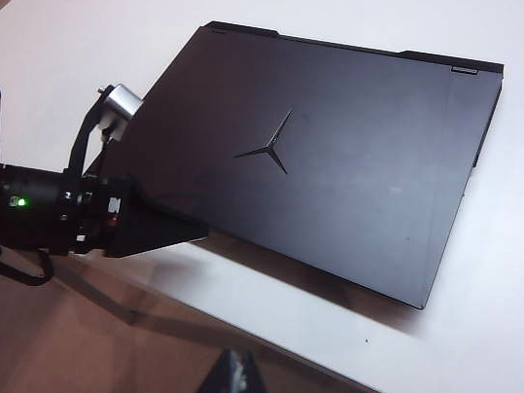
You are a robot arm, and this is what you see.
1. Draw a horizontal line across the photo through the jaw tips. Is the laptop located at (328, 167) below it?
No.
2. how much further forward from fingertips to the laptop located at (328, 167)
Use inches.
11.5 in ahead.
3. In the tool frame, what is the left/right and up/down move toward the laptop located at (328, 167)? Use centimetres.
You'd move 5.1 cm to the right and 12.0 cm down.
